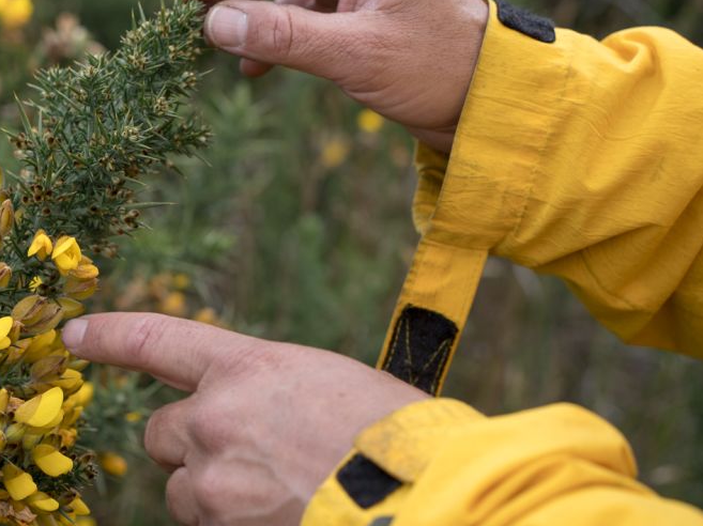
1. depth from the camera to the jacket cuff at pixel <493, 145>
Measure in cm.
about 62.3 centimetres
